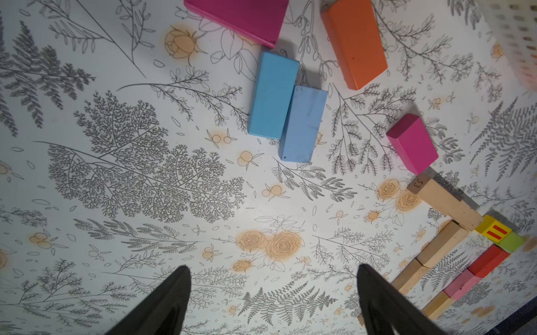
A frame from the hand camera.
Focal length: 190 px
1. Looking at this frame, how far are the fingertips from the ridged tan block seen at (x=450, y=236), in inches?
Approximately 12.5 in.
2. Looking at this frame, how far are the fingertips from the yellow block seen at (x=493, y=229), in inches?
Approximately 15.3 in.
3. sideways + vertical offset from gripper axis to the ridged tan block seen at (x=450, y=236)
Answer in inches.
Right: 10.2 in, then down: 4.7 in.
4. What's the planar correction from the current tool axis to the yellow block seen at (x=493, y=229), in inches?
Right: 13.3 in, then down: 4.8 in.
